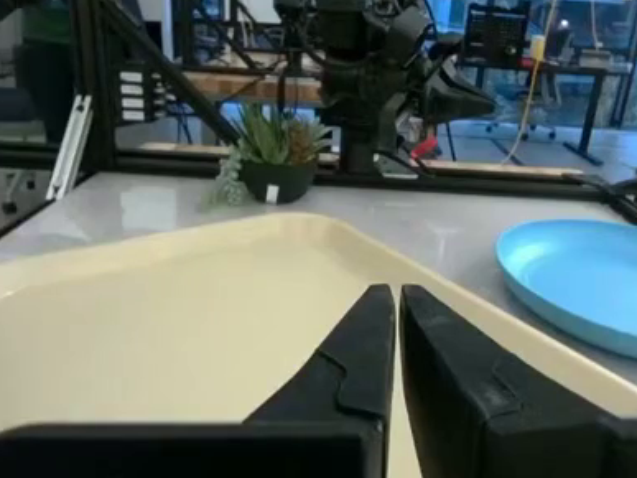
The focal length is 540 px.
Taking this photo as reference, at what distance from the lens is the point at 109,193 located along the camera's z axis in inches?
27.75

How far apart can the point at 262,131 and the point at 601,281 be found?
0.42 meters

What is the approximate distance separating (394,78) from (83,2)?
41.5cm

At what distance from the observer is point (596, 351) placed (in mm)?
407

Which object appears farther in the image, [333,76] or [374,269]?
[333,76]

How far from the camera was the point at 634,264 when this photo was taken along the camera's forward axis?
544 millimetres

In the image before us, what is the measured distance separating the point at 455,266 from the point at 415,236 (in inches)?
3.07

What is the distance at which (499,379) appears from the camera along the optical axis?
0.07 m

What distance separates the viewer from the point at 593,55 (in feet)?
13.70

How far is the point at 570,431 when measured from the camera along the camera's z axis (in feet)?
0.13

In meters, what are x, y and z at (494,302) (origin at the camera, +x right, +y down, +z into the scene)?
(0.161, 0.058, 0.478)

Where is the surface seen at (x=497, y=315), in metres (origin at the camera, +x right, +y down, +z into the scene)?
(0.145, 0.062, 0.423)

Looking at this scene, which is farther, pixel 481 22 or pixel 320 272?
pixel 481 22

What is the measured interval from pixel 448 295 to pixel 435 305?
380 mm

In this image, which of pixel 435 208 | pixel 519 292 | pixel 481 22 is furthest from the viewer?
pixel 481 22

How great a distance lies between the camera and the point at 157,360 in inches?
15.21

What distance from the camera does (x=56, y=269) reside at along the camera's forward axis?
1.561 ft

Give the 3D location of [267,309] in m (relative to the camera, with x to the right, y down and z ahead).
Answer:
(-0.041, 0.058, 0.452)

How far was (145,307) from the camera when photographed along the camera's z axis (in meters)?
0.45

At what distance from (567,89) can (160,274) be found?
4.66m

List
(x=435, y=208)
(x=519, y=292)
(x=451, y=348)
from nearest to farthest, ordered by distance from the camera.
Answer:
(x=451, y=348) → (x=519, y=292) → (x=435, y=208)

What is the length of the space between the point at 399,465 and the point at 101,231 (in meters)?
0.42

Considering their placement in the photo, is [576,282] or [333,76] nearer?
[576,282]
